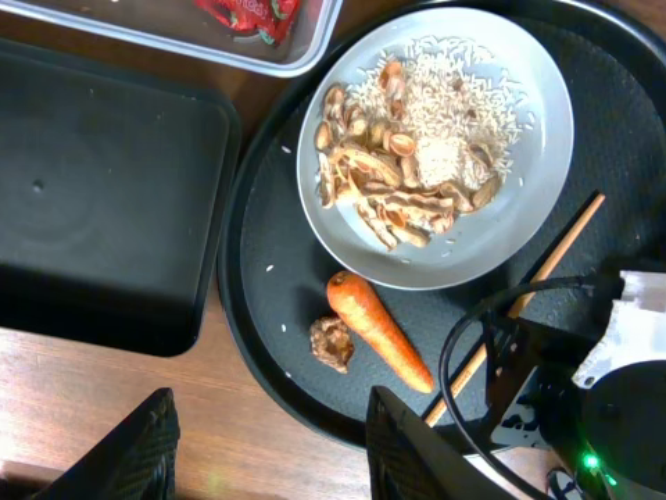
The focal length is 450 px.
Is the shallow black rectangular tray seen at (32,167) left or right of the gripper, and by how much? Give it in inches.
left: 6.7 in
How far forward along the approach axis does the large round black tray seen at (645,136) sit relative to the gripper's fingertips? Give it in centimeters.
~25.3 cm
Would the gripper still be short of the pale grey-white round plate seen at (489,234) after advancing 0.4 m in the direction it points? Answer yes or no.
no
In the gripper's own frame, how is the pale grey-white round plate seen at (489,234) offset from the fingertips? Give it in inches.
right: 6.2 in, down: 2.5 in, forward: 9.2 in
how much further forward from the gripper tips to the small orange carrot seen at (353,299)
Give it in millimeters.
~204 mm
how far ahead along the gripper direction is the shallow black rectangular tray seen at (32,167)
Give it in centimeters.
~23.5 cm
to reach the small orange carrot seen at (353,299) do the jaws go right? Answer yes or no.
yes
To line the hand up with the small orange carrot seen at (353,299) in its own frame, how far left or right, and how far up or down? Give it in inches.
right: 2.2 in, down: 4.0 in
